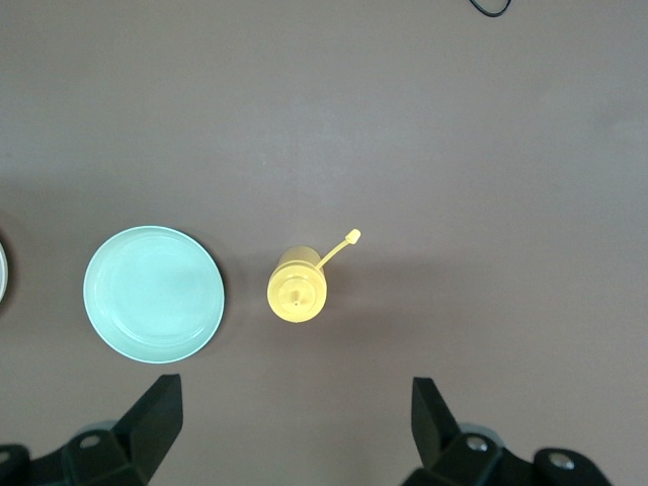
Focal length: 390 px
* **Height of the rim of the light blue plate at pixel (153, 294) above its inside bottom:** 1.8 centimetres
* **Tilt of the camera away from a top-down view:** 6 deg
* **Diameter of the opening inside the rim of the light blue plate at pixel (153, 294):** 18.3 centimetres
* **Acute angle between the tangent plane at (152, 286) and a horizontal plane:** 1 deg
